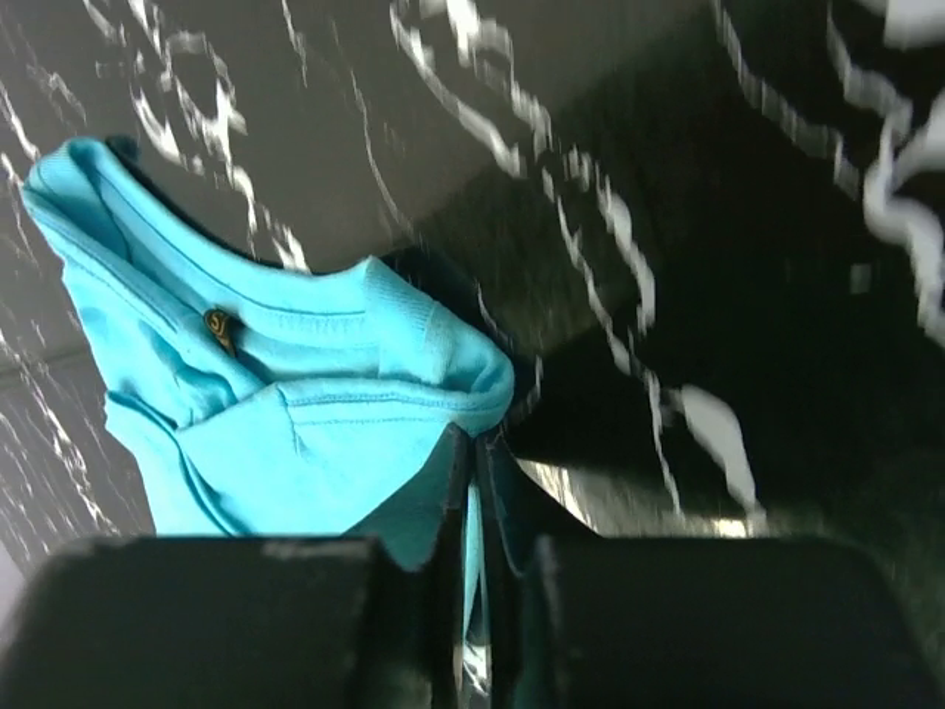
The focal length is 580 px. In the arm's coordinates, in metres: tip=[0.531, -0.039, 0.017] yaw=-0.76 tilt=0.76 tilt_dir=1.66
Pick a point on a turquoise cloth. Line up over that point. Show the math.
Turquoise cloth: pixel (287, 436)
Spot straight below the gripper: (481, 429)
Error right in the picture ≈ -0.071 m
Error up in the picture ≈ -0.021 m
Picture right, in the arm's axes = (cos(yaw), sin(yaw)) = (cos(-0.76), sin(-0.76)) = (0.725, -0.689)
Picture up, in the arm's axes = (-sin(yaw), cos(yaw)) = (0.689, 0.725)
Move = error right × picture right + error up × picture up = -0.071 × (0.725, -0.689) + (-0.021) × (0.689, 0.725) = (-0.066, 0.034) m
Target = tip + move = (0.531, -0.039) + (-0.066, 0.034) = (0.465, -0.005) m
Length of the move = √((-0.066)² + 0.034²) = 0.074 m
Lined up already (within 0.02 m)? 0.074 ≥ 0.02, so no
